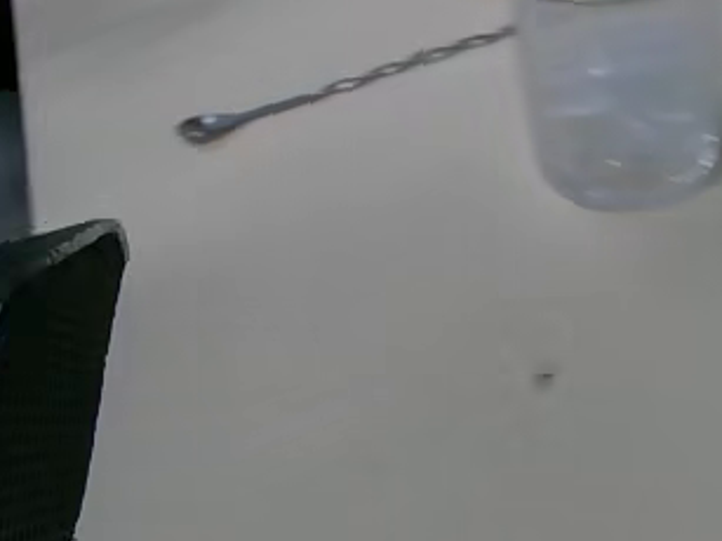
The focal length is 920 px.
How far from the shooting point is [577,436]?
289 millimetres

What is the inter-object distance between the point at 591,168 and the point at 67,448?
26.5cm

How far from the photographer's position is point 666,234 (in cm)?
32.8

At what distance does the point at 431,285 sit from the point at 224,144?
12.7cm

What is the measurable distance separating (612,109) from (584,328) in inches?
2.88

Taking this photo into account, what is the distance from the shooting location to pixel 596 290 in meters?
0.321

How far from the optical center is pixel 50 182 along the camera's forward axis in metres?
0.415

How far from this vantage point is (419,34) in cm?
42.6

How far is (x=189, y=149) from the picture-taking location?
410mm

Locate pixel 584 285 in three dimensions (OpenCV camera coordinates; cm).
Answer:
(7.8, 0.5, 32.3)

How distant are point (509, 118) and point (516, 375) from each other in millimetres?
121

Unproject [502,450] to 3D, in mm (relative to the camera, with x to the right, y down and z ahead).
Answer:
(44, 55, 292)

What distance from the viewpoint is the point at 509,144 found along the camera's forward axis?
370 mm

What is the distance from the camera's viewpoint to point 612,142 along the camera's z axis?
0.309 m

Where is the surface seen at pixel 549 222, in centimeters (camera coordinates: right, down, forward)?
(7.0, -1.8, 34.3)

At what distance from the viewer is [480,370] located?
31.1 centimetres
